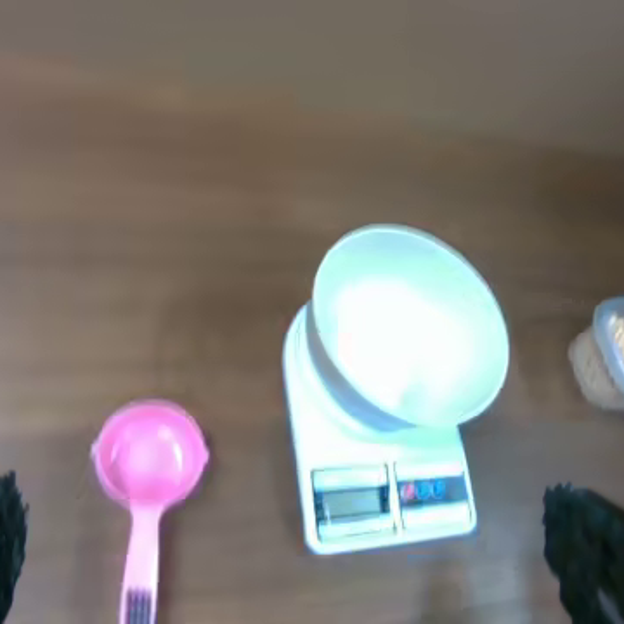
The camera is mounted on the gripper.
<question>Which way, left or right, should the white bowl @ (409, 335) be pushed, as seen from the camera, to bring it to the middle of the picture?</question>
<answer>Left.</answer>
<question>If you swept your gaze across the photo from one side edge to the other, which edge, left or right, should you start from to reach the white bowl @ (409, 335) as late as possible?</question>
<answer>Left.</answer>
